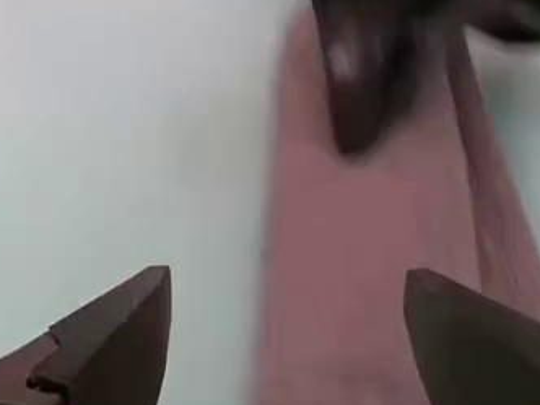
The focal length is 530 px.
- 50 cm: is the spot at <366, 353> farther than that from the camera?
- no
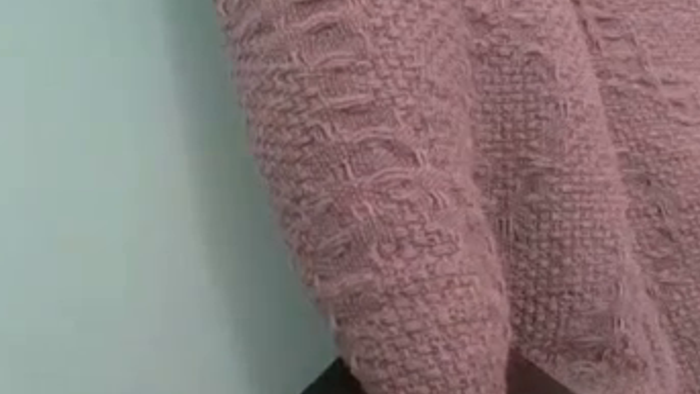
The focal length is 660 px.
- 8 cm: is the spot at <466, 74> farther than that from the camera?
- yes
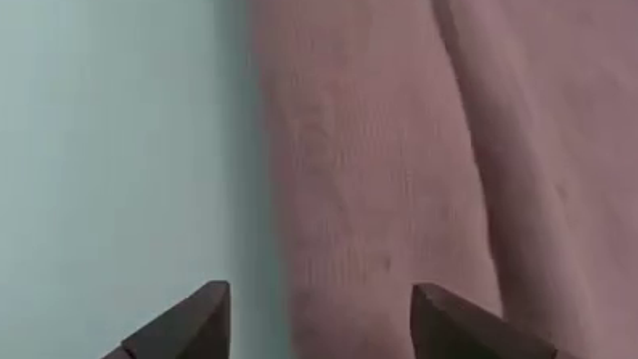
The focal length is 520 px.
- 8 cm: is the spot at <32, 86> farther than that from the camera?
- yes
